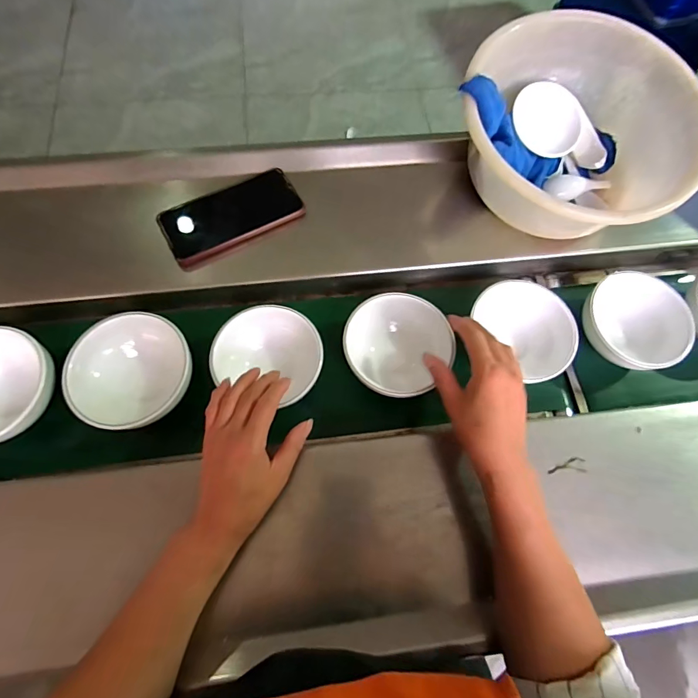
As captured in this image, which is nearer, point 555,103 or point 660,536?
point 660,536

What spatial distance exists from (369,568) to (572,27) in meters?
0.628

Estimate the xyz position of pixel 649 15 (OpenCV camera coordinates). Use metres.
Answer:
(0.965, -1.067, 1.303)

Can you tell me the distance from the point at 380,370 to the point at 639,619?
328 mm

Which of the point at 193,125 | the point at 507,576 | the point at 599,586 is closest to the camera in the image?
the point at 507,576

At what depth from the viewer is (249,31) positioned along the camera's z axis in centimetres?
205.0

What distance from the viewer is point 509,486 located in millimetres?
327

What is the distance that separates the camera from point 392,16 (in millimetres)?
2050

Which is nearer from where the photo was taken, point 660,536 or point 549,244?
point 660,536

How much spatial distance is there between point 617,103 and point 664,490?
46.6 cm

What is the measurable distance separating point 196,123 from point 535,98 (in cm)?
175.0

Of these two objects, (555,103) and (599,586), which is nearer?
(599,586)

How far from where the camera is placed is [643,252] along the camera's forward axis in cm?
53.8

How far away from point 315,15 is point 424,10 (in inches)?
21.71

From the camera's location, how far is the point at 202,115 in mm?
1808

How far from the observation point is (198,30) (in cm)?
202.9

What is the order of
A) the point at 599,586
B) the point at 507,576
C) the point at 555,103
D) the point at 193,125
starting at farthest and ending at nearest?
the point at 193,125 > the point at 555,103 > the point at 599,586 > the point at 507,576

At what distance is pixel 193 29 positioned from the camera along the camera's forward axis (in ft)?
6.652

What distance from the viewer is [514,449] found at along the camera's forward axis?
33.5 cm

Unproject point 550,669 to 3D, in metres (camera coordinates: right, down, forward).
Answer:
(0.146, 0.232, 0.287)

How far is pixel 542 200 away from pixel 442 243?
20.7 cm

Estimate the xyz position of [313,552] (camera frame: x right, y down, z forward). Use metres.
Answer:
(-0.033, 0.194, 0.381)

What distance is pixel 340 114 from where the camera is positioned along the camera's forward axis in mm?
1854
